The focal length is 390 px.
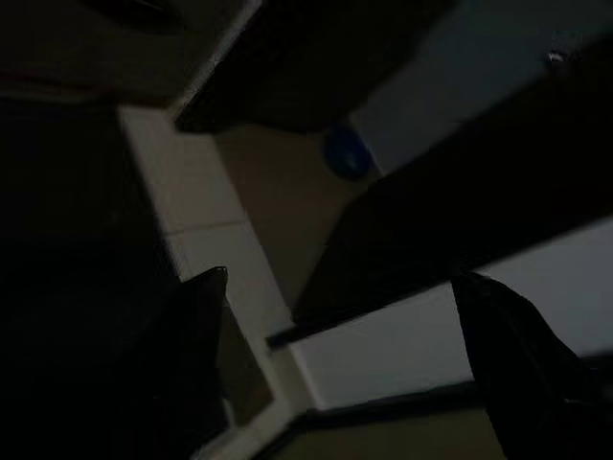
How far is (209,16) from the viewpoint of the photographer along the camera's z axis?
945 mm

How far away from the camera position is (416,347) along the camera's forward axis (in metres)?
0.826

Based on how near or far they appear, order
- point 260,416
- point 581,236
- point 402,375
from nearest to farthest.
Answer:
point 581,236 < point 402,375 < point 260,416

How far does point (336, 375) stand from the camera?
38.02 inches

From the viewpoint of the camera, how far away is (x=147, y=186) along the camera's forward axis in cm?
105.1

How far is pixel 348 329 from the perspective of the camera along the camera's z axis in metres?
0.923

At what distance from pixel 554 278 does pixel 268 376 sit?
0.744m

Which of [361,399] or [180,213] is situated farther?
[180,213]

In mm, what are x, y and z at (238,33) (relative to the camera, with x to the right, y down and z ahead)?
(-177, -491, 991)

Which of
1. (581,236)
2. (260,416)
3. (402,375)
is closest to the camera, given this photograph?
(581,236)

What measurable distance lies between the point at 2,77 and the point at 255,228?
0.736 m

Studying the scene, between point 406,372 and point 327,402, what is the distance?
0.260m

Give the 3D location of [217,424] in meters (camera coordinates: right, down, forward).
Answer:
(-0.215, 0.472, 0.922)

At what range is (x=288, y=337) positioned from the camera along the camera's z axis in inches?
41.22

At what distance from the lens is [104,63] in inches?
37.00

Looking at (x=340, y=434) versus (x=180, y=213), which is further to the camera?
(x=180, y=213)

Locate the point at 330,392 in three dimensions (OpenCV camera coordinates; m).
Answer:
(0.057, 0.422, 0.984)

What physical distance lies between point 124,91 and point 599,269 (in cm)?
113.1

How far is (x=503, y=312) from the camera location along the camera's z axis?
82 mm

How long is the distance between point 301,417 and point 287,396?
0.064 meters

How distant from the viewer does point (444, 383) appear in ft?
2.628

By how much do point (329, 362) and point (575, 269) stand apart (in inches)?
22.88

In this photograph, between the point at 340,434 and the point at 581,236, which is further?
the point at 340,434
